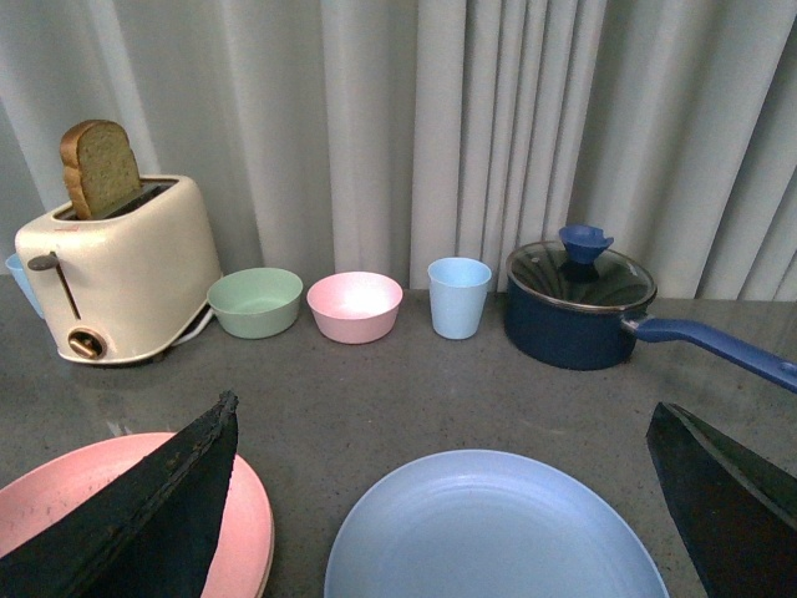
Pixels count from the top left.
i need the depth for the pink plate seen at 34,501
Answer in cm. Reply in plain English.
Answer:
Along the camera's viewing axis, the pink plate seen at 34,501 is 37.0 cm out.
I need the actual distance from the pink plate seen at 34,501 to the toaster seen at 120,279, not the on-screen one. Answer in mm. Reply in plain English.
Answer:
Measured in 3D, the distance from the pink plate seen at 34,501 to the toaster seen at 120,279 is 211 mm.
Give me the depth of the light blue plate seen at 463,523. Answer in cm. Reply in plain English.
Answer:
In camera coordinates, the light blue plate seen at 463,523 has a depth of 38.0 cm.
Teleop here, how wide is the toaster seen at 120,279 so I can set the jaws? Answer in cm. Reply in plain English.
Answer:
Side to side, the width of the toaster seen at 120,279 is about 20.7 cm.
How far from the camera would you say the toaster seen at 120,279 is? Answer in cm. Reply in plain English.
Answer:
The depth of the toaster seen at 120,279 is 49.1 cm.
